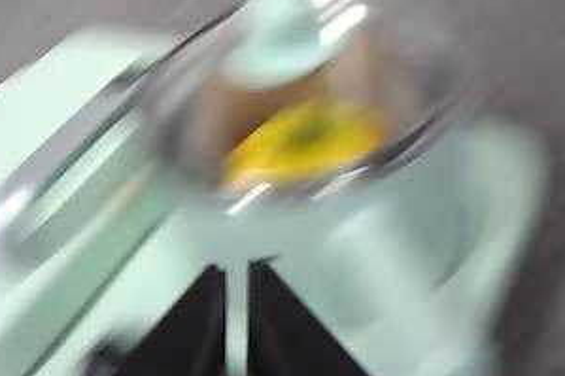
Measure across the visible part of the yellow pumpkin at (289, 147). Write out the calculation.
True size ~ 8.5 cm
Edge pixels: (224, 172), (379, 114)
Apparent size = sqrt((379 - 224)**2 + (172 - 114)**2) = 165 px
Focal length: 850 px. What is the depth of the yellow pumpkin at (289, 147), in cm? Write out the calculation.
Depth = focal length * true size / apparent size = 850 * 8.5 / 165 = 43.8 cm
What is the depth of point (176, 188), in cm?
37.5
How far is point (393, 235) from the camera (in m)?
0.35
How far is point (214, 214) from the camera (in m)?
0.37
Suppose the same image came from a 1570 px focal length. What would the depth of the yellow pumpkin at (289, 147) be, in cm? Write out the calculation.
Depth = focal length * true size / apparent size = 1570 * 8.5 / 165 = 80.9 cm
